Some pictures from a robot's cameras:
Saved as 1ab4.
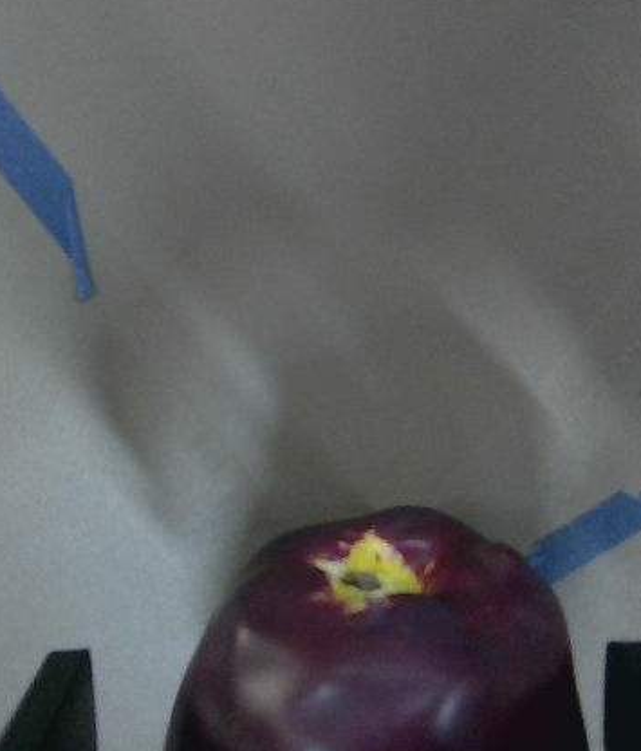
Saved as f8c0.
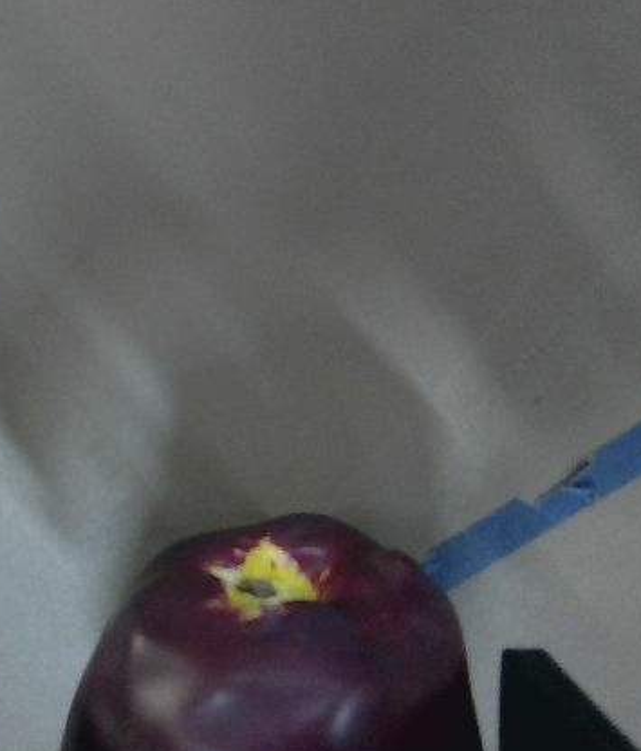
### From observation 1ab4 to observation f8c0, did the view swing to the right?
Yes

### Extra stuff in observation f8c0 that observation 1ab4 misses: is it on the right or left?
Right

